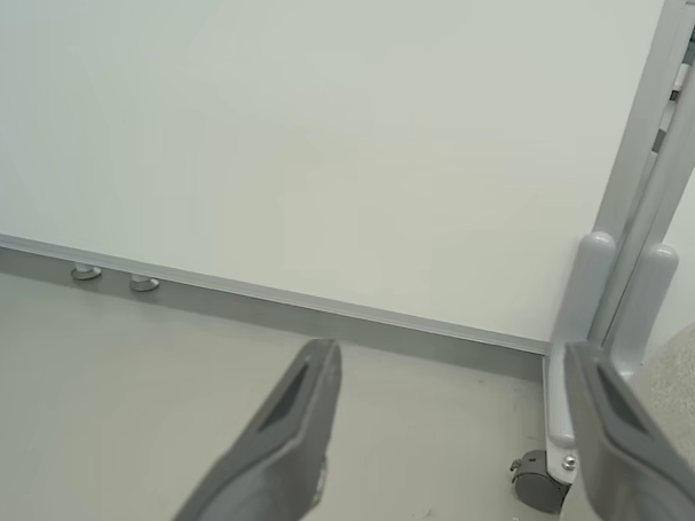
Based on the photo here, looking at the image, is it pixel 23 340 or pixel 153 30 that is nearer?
pixel 153 30

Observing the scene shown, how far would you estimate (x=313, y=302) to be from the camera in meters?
0.724

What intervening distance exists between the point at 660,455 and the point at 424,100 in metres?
0.533

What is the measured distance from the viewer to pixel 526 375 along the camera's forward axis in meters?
0.709

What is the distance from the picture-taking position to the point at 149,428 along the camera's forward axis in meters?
0.622

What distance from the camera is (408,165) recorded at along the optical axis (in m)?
0.605

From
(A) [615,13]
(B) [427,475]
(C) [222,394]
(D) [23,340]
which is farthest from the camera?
(D) [23,340]

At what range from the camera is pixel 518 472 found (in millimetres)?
530

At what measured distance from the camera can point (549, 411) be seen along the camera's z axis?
0.569m

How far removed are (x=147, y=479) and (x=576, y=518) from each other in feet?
1.353

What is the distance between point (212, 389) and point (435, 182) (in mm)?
352

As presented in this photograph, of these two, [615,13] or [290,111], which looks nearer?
[615,13]

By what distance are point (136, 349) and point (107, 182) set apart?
20.5 centimetres

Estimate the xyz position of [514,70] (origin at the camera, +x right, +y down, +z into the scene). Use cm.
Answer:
(15.9, -18.1, 53.3)

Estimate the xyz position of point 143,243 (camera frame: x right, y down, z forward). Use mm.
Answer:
(-253, -19, 752)

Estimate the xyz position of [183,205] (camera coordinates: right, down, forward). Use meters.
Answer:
(-0.191, -0.063, 0.708)

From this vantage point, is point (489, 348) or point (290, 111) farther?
point (489, 348)

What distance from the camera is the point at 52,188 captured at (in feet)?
2.452

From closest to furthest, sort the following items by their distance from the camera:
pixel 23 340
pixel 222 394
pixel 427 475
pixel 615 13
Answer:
1. pixel 615 13
2. pixel 427 475
3. pixel 222 394
4. pixel 23 340

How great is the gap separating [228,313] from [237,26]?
37.7 centimetres

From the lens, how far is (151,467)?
1.896ft

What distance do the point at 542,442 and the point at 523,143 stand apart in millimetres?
335

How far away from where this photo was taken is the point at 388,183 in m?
0.621
